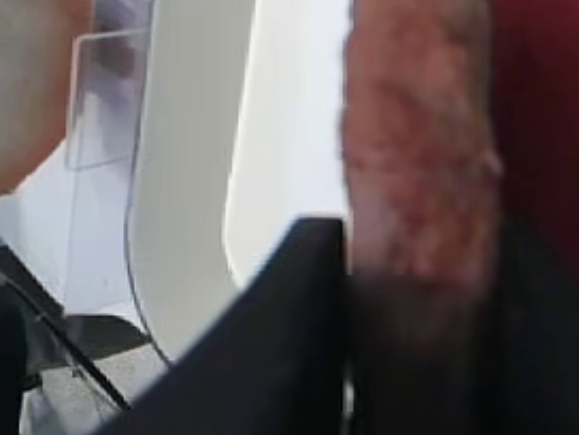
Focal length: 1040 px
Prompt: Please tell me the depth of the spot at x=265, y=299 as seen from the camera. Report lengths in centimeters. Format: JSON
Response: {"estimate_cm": 9.9}

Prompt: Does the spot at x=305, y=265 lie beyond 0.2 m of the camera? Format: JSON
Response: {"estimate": false}

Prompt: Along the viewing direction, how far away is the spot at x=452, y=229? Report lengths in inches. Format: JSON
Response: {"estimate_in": 3.8}

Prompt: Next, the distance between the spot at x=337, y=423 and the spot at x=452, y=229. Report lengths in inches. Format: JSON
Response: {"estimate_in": 1.1}

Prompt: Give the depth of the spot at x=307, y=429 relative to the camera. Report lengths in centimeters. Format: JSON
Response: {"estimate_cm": 8.9}

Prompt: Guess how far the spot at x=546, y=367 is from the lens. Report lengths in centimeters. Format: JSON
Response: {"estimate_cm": 8.5}

